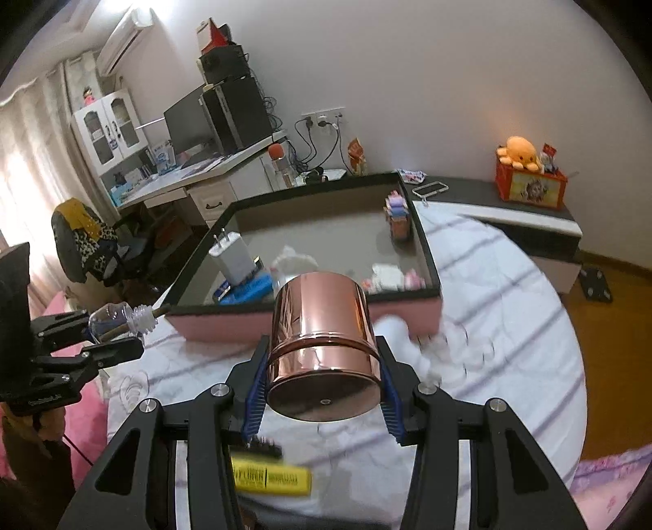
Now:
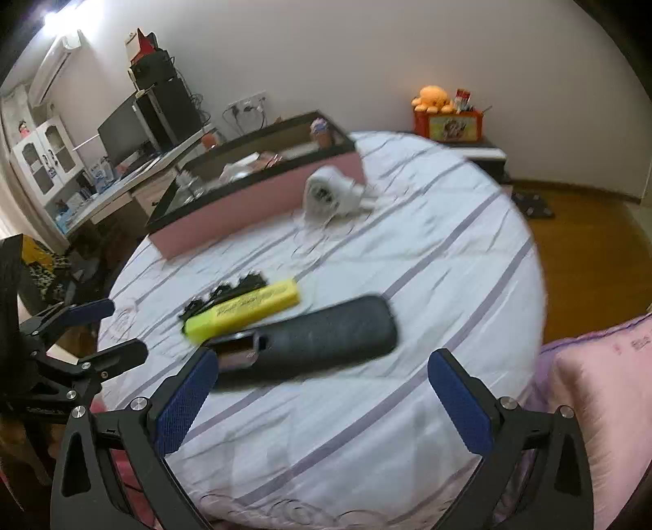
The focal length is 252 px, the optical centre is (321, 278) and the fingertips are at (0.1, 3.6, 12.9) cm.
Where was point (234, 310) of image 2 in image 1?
[239, 477]
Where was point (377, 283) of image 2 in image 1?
[394, 506]
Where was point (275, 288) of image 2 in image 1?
[287, 472]
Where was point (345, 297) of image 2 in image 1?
[353, 514]
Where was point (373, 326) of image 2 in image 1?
out of view
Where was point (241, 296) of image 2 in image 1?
[250, 459]
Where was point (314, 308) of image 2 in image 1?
[320, 508]
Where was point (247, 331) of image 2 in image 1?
[249, 502]
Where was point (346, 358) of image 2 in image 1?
out of view
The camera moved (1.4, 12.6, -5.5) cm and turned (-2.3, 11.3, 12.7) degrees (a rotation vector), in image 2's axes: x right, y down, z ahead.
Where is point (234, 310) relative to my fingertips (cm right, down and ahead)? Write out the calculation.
Same point in image 1: (239, 477)
Lens distortion: too large to triangulate
Depth ≈ 18.2 cm
Right of the camera ≈ -6.6 cm
Down from the camera ≈ 2.4 cm
From the fingertips = (right, down, depth) - fingertips = (-6.6, 2.4, 18.2) - (0.1, 3.6, 12.9) = (-6.7, -1.2, 5.3) cm
Between the fingers? no
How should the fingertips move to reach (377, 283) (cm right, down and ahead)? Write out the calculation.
Same point in image 1: (394, 506)
Lens distortion: too large to triangulate
Depth ≈ 17.5 cm
Right of the camera = (x - centre x) * depth / focal length = (377 - 321) * 17.5 / 252 = 3.9 cm
Down from the camera = (y - centre y) * depth / focal length = (283 - 278) * 17.5 / 252 = 0.3 cm
From the fingertips = (right, down, depth) - fingertips = (3.9, 0.3, 17.5) - (0.1, 3.6, 12.9) = (3.8, -3.3, 4.6) cm
Between the fingers? no
